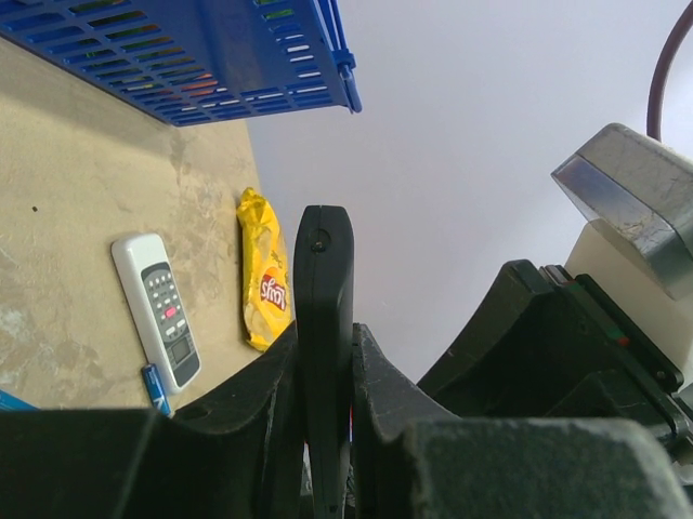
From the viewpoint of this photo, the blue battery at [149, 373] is 0.326 m away.
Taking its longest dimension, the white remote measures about 0.130 m.
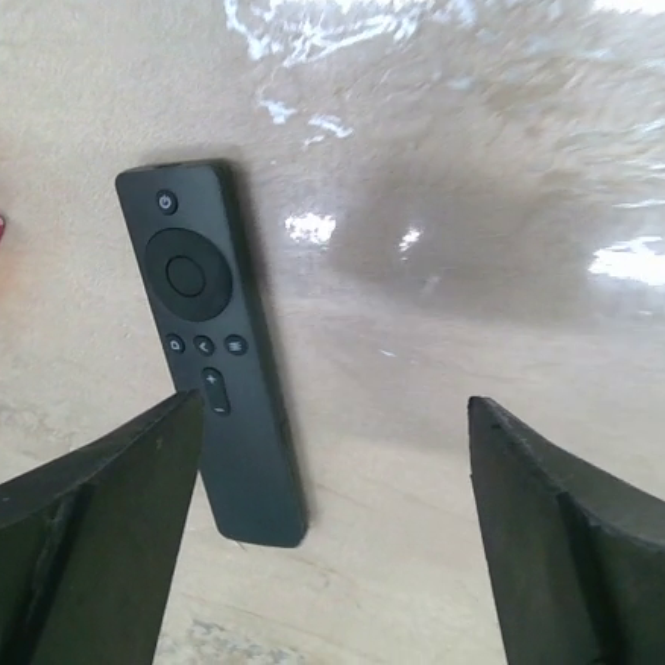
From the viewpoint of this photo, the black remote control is 0.181 m away.
